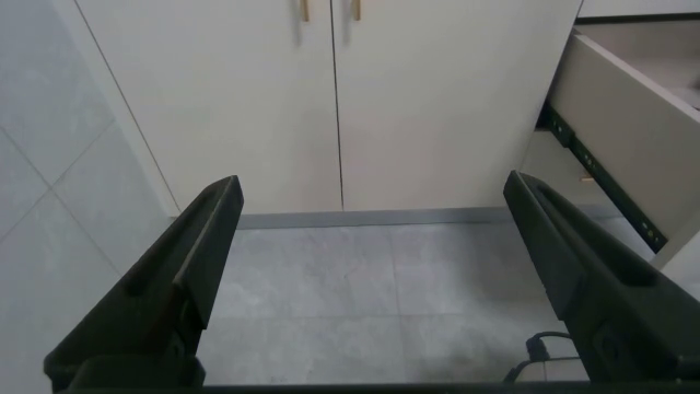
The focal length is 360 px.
(1) is the camera less than 50 in away from the cabinet doors at <327, 99>
[1] Yes
[2] No
Solution: 1
(2) How far away from the viewer does point <214, 153> sit?
[1] 31.1 in
[2] 49.6 in
[3] 19.6 in
Solution: 1
(3) how far away is point <524, 297> from the cabinet doors at <327, 99>
[1] 57.3 in
[2] 125.7 in
[3] 26.1 in
Solution: 3
